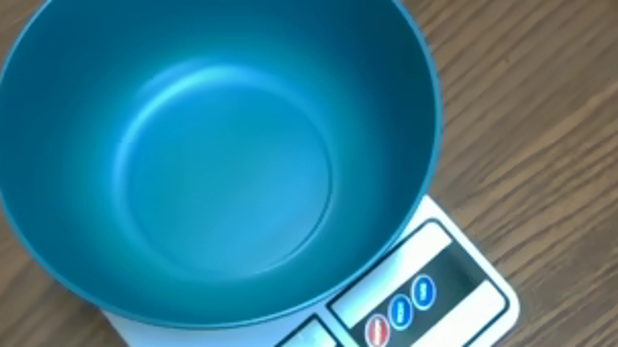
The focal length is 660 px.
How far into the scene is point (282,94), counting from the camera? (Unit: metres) 0.319 m
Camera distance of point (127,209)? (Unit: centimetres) 29.4 cm
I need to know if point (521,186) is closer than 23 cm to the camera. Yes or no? no
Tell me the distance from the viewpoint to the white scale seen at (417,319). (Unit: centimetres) 29.7 cm
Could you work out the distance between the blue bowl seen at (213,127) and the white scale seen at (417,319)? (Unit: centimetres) 12.9 cm
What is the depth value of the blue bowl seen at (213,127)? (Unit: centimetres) 31.3 cm
